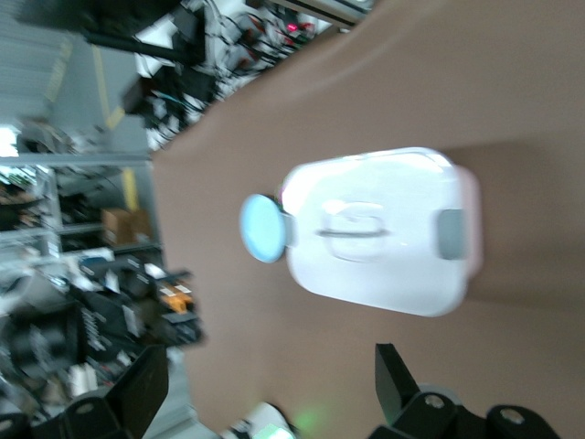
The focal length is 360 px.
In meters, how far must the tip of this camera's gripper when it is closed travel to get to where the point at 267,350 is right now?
0.94

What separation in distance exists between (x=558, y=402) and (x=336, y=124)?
2.005 ft

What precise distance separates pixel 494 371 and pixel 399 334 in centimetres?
17.2

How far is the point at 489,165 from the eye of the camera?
0.55 meters

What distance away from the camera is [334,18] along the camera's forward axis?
66.4 centimetres

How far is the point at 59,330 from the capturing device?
0.992 feet

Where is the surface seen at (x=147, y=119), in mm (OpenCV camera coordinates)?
(-597, -413, 1431)

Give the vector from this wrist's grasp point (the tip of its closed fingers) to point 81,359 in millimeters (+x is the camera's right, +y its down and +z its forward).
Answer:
(-175, 61, 142)

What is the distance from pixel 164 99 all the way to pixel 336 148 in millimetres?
814

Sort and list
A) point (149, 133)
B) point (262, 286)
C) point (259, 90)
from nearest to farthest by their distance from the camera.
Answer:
point (259, 90) → point (262, 286) → point (149, 133)

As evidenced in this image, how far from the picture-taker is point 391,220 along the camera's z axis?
0.52 metres

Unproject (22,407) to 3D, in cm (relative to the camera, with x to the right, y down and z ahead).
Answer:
(-21.9, 15.0, 28.3)

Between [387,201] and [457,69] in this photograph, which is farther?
[457,69]

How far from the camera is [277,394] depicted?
40.73 inches

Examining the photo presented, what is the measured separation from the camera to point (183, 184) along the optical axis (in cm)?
132.4

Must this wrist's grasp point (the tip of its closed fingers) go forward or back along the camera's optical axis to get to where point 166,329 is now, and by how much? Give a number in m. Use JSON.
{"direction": "forward", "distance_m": 0.157}

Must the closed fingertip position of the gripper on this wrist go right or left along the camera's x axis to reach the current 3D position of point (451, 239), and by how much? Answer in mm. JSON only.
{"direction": "right", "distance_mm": 213}

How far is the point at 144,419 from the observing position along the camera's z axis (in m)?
0.13

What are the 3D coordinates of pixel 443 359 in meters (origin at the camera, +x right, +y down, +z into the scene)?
(0.272, 0.253, 0.641)

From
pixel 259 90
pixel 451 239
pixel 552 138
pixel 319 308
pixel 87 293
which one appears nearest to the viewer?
pixel 87 293

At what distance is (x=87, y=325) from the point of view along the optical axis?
31.8cm

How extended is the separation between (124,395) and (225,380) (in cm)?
128.0

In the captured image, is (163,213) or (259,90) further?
(163,213)

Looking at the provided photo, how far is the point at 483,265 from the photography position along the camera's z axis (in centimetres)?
57.4

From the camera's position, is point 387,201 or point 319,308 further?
point 319,308

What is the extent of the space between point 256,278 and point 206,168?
1.370 ft

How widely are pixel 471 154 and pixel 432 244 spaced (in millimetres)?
196
